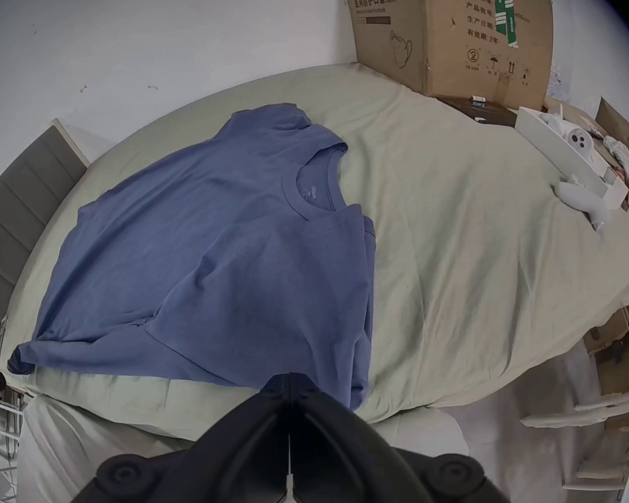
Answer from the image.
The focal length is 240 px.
In the comparison between pixel 153,349 and pixel 385,460, the closer to the camera is pixel 385,460.
In the comparison between pixel 436,318 and pixel 260,176, the closer to the camera is pixel 436,318.
In the comparison between pixel 156,156 and pixel 420,112, the closer to the camera is pixel 420,112.
